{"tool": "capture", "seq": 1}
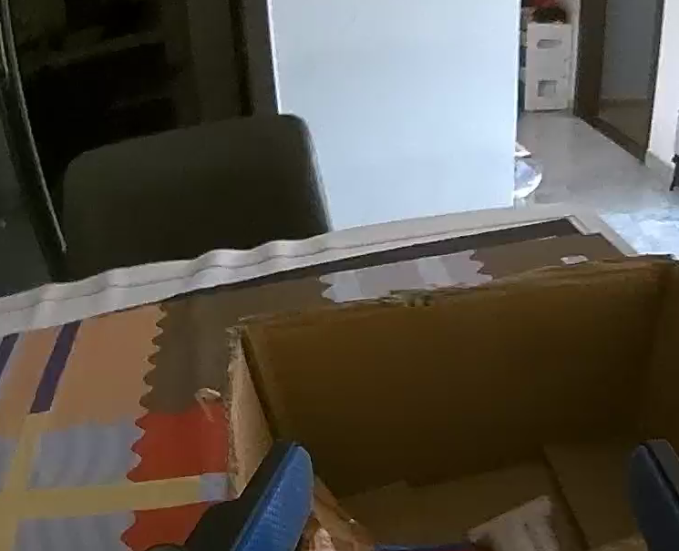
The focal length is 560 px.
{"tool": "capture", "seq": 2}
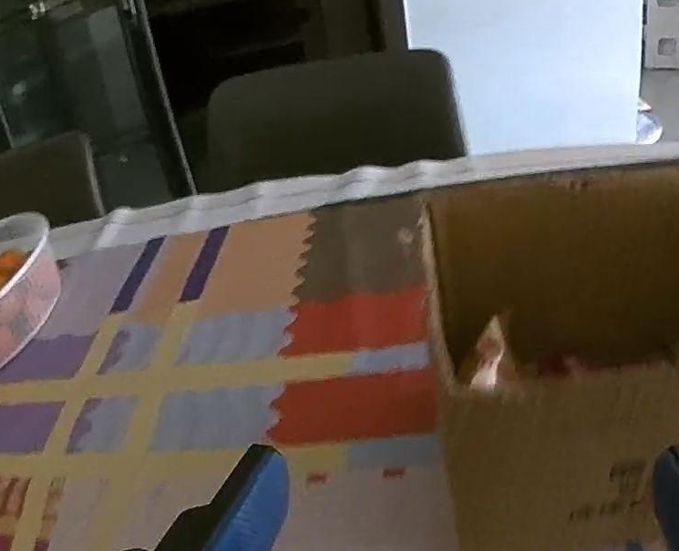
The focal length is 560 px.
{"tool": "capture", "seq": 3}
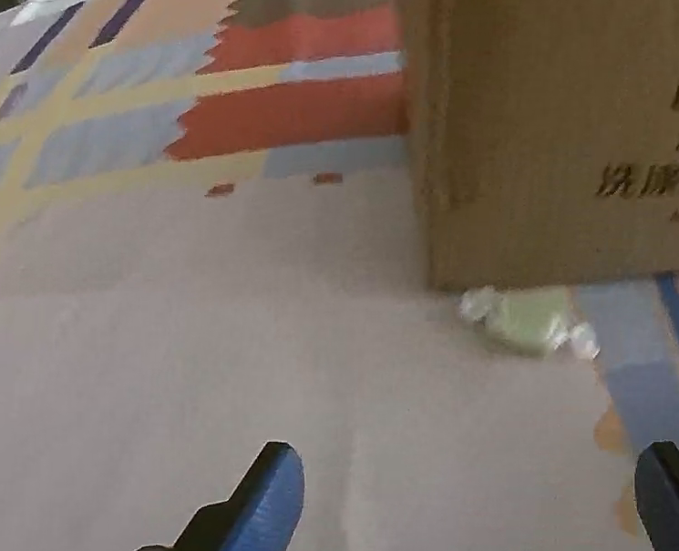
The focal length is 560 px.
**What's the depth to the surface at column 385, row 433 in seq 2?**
Around 357 mm.

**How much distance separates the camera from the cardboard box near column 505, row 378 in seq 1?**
I'd say 285 mm.

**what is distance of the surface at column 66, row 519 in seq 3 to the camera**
The depth is 164 mm.

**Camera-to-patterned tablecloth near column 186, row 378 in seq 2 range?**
That's 444 mm.

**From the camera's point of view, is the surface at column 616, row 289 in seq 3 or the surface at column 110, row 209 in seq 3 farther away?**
The surface at column 110, row 209 in seq 3 is further.

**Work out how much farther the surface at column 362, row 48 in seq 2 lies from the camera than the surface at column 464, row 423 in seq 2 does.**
The gap is 1264 mm.

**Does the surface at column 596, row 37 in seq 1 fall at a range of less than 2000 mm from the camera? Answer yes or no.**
No.

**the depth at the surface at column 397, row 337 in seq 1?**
263 mm or so.

